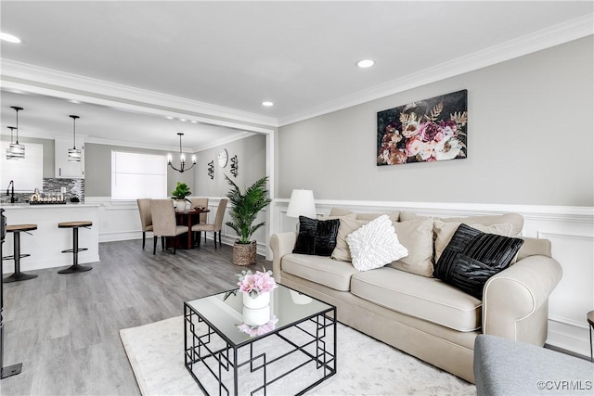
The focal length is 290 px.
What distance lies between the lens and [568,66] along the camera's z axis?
210 centimetres

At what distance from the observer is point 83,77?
9.91ft

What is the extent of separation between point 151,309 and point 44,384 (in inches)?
43.7

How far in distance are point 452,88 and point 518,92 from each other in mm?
531

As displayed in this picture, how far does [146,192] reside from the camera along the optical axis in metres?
7.23

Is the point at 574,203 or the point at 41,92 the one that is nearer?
the point at 574,203

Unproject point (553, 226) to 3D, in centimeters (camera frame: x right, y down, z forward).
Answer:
(192, 22, 216)

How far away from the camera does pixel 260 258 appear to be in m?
5.04

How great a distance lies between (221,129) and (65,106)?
2318 millimetres

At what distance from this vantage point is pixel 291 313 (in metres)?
1.78

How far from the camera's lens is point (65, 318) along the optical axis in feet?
8.43

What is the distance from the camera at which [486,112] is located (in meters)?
2.49

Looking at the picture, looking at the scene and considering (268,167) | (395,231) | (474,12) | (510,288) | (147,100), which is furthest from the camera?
(268,167)

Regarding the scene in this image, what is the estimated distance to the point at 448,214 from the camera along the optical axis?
272 cm

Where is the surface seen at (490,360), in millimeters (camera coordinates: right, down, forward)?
(701, 589, 1044)

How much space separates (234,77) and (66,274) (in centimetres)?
352

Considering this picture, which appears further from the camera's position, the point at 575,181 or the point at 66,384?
the point at 575,181

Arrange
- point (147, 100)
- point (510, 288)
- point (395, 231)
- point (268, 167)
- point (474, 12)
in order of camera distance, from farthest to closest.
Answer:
point (268, 167), point (147, 100), point (395, 231), point (474, 12), point (510, 288)

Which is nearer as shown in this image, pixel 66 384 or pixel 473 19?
pixel 66 384

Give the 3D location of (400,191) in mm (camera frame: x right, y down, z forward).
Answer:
(1120, -70, 3117)

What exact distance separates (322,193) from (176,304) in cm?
224

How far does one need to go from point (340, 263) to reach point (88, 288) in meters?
2.96

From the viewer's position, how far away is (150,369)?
1.83m
